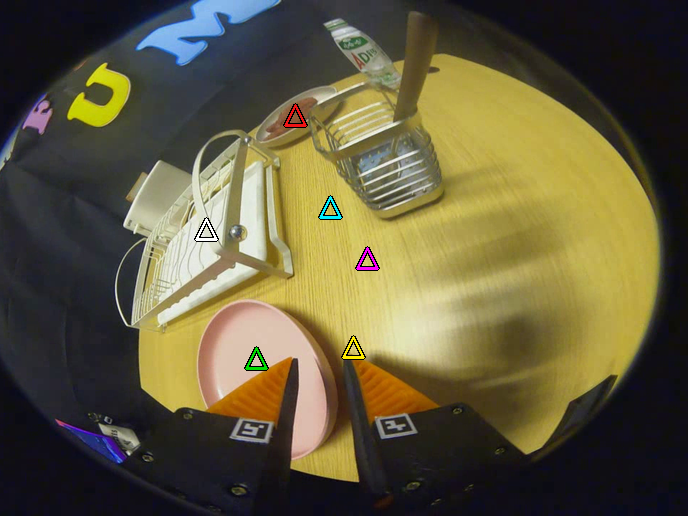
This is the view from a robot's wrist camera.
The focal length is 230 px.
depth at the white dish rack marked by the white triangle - 6.6 inches.
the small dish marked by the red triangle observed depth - 15.0 inches.
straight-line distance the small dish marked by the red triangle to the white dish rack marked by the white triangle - 14.6 inches.
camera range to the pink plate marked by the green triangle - 8.3 inches.
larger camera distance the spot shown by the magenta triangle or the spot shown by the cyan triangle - The spot shown by the cyan triangle.
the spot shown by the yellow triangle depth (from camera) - 6.8 inches.
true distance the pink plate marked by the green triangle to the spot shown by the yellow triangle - 4.4 inches.
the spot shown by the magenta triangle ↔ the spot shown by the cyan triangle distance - 3.6 inches.
